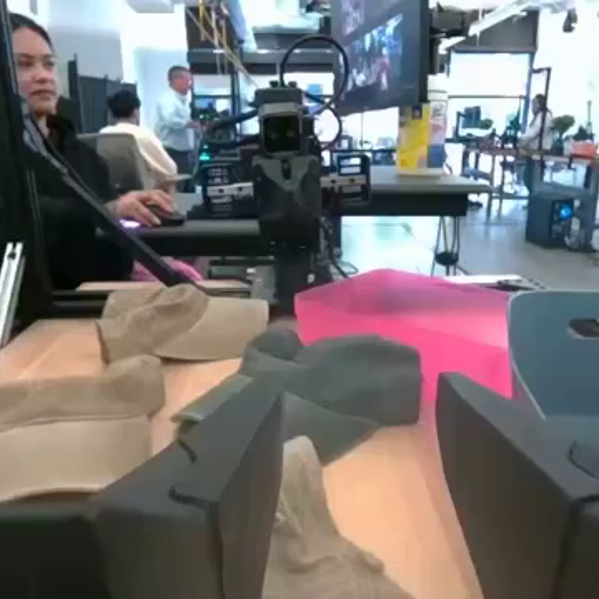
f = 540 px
Question: If only the right half of the picture were blacked out, would the brim seen at (70, 456) be mostly blacked out too?
Answer: no

Question: Suppose two copies of the tan corduroy cap seen at (40, 438) slid sideways at the same speed in opposite directions. Which way, right or left, is the one that exits the photo first going?
Answer: left

Question: Pulling the brim seen at (70, 456) toward the side edge of the photo it's farthest from: left or right?
Answer: right

